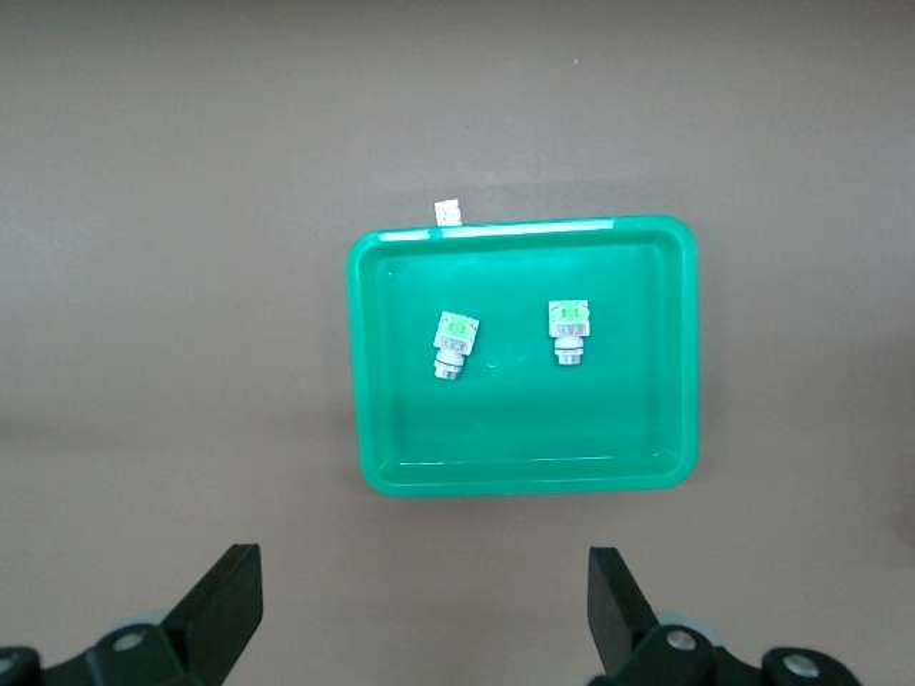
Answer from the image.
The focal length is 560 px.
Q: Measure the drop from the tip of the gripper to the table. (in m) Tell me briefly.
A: The fingertips are 0.401 m off the table.
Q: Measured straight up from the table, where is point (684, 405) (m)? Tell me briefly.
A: Relative to the table, the height of point (684, 405) is 0.027 m.
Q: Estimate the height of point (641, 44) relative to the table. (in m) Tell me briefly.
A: Point (641, 44) is 0.000 m above the table.
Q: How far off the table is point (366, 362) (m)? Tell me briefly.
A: Measured up from the table, point (366, 362) is at 0.032 m.
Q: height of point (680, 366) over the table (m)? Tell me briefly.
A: Measured up from the table, point (680, 366) is at 0.023 m.
